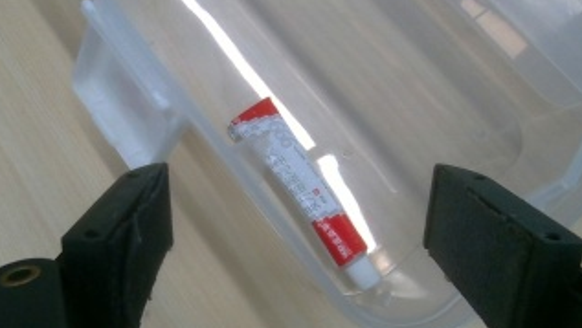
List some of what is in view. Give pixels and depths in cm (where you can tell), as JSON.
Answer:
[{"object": "tube", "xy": [296, 182], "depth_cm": 23.2}, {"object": "clear bin", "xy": [461, 59]}]

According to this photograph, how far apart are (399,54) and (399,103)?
0.04m

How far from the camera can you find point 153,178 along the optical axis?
89mm

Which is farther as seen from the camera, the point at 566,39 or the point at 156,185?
the point at 566,39

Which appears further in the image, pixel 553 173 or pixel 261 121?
pixel 553 173

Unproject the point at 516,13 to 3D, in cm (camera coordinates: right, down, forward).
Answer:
(15.7, -10.5, 28.9)

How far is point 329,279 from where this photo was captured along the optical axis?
0.24m

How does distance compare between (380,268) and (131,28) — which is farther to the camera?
(380,268)

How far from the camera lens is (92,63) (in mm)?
191

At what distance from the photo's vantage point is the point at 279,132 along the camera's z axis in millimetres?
243

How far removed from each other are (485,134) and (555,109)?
0.170ft

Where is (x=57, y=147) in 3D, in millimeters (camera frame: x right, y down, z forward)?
(-149, -11, 243)

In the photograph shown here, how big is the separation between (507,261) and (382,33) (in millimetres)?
229

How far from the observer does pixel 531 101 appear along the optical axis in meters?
0.27

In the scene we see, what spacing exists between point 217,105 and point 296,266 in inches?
4.47

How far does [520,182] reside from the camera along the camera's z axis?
26.1 centimetres

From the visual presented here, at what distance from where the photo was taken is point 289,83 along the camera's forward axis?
0.26 metres

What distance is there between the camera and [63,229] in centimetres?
23.1
